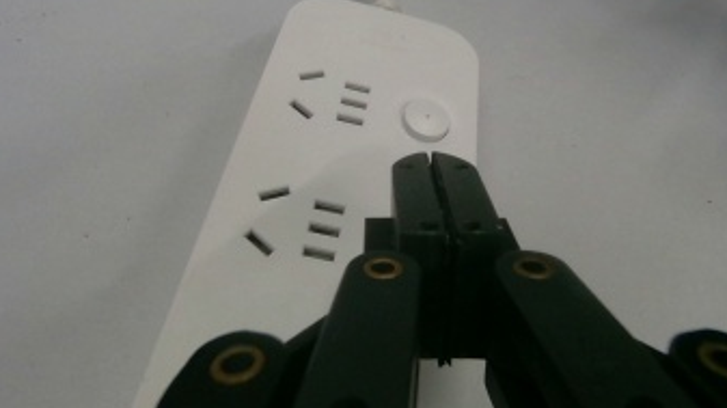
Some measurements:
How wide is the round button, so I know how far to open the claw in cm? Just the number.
1.3

